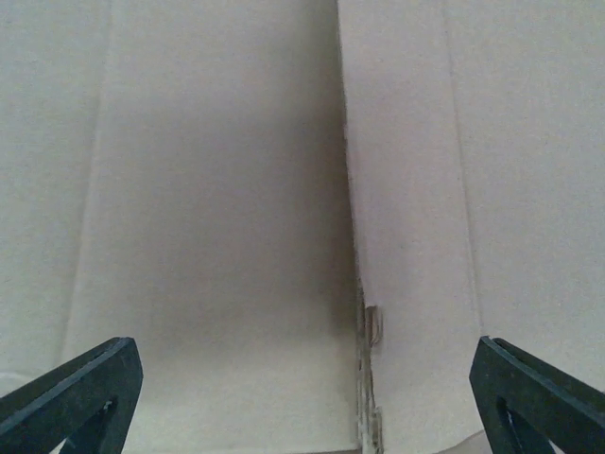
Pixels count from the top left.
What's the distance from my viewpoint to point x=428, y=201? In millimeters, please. 137 mm.
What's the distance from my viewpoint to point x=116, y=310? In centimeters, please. 11.6 cm.
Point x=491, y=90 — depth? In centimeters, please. 15.3 cm.
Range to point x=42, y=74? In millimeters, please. 121 mm.
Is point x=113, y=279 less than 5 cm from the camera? No.
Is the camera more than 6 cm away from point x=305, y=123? Yes.
